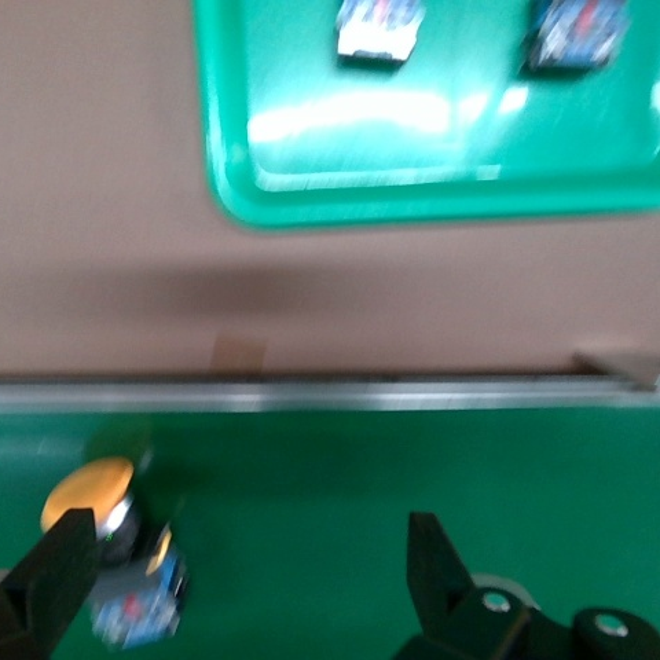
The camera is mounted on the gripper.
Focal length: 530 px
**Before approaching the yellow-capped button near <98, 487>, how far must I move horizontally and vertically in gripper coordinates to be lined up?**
Left: 78 mm / down: 21 mm.

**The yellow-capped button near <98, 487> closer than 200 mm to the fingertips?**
Yes.

